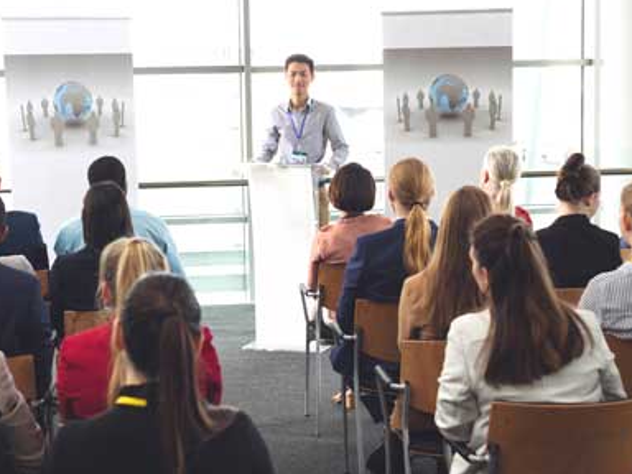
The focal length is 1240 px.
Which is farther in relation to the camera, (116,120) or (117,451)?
(116,120)

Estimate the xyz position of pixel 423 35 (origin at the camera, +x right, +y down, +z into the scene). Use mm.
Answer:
(731, -1371, 8531)

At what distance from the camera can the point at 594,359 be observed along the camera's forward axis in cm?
347

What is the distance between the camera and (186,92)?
1028 cm

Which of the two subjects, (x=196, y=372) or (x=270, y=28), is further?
(x=270, y=28)

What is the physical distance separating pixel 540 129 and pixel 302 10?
2394 millimetres

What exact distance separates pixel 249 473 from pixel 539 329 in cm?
110

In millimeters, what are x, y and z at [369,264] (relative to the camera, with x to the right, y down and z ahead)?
(219, 112, 5129)

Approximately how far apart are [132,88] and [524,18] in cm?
386

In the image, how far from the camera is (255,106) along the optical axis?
10.3 m

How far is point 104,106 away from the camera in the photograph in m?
8.49

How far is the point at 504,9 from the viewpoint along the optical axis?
8645 mm

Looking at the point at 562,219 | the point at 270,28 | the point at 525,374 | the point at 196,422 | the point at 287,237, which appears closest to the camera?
the point at 196,422

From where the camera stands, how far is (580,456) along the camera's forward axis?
330 centimetres

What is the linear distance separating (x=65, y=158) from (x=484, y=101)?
290 centimetres

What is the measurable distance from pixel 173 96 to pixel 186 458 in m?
7.95

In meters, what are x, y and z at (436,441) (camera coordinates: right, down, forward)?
(0.41, 0.70, 4.29)

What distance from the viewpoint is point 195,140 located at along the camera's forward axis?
1044cm

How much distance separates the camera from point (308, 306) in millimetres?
6578

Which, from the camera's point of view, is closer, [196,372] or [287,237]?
[196,372]

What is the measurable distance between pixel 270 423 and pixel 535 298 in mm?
3091

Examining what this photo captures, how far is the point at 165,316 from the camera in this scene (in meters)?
2.58

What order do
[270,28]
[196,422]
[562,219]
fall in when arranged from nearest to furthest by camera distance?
[196,422] < [562,219] < [270,28]
